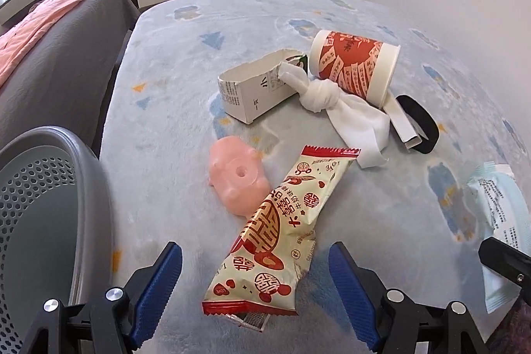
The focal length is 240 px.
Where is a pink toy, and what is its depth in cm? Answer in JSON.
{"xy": [234, 178], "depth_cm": 13.5}
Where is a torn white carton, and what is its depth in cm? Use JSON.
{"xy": [255, 88], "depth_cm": 16.6}
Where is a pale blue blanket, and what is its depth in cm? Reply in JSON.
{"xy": [183, 80], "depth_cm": 21.7}
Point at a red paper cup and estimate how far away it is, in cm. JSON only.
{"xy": [354, 63], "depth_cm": 17.5}
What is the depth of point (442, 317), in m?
0.058
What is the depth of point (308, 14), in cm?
32.9
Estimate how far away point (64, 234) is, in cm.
28.1
